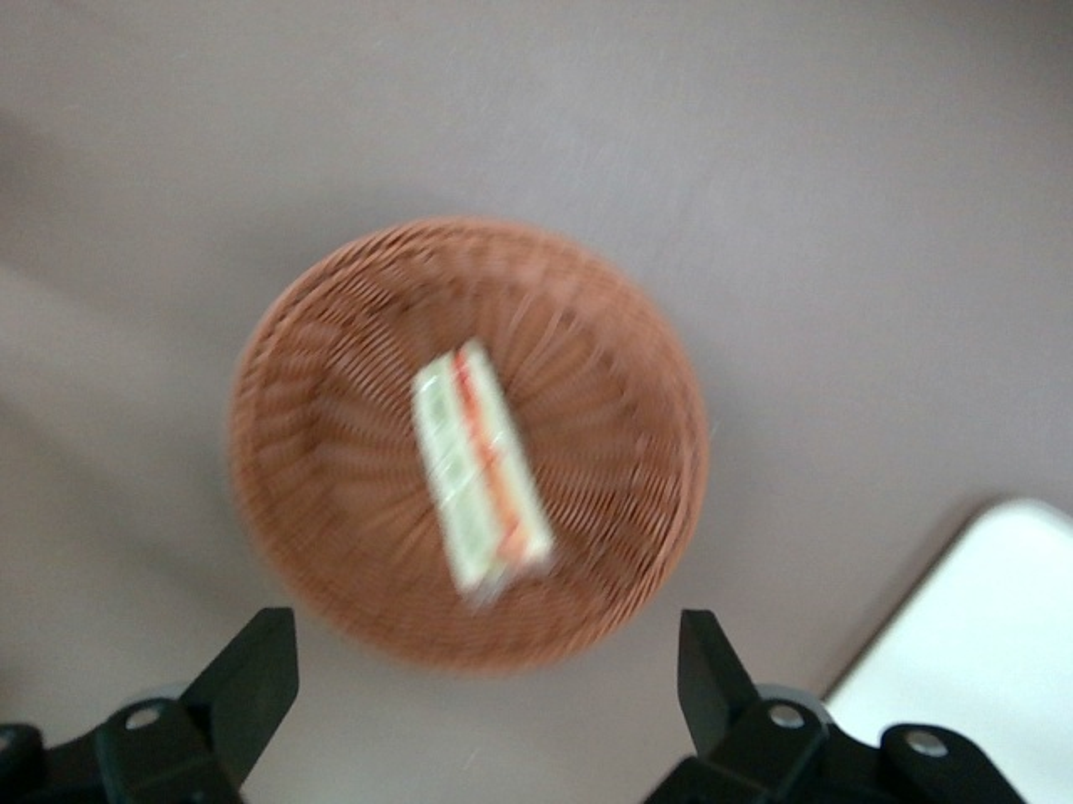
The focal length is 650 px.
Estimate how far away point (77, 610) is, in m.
0.494
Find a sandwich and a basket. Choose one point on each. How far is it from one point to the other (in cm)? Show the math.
Sandwich: at (482, 479), depth ≈ 35.0 cm
Basket: at (317, 419), depth ≈ 43.6 cm
Difference across the image ≈ 12.2 cm
Depth difference = 43.6 - 35.0 = 8.6 cm
Total distance = sqrt(difference across the image^2 + depth difference^2) = sqrt(12.2^2 + 8.6^2) = 14.9 cm
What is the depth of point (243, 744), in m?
0.122
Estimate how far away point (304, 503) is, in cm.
43.3
